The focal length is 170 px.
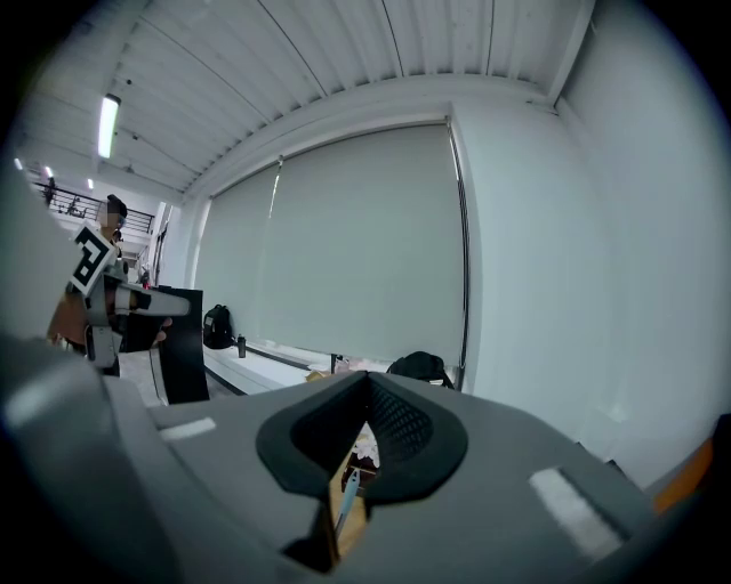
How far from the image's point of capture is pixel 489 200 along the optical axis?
0.766 meters

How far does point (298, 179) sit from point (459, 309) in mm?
1788

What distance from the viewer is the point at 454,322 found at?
1018 mm

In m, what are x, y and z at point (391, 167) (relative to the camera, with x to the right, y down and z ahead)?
(0.184, -0.951, 1.176)

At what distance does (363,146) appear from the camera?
125.8cm

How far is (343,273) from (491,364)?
1.086 meters

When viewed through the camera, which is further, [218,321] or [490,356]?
[218,321]

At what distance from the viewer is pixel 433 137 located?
107.9 cm

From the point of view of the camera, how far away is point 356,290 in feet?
3.984

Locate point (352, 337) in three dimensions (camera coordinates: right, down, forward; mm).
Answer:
(-109, 348, 1211)

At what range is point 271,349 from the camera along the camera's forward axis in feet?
5.368

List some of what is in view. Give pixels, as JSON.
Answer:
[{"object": "ceiling strip light", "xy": [109, 127]}]

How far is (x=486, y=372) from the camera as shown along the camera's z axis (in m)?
0.728

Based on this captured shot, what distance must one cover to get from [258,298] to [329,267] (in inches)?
33.49

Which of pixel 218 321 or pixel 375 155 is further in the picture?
pixel 218 321

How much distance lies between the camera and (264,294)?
149.5 cm

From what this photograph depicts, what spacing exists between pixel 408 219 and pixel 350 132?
1.059 metres

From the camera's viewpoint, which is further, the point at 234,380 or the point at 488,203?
the point at 234,380
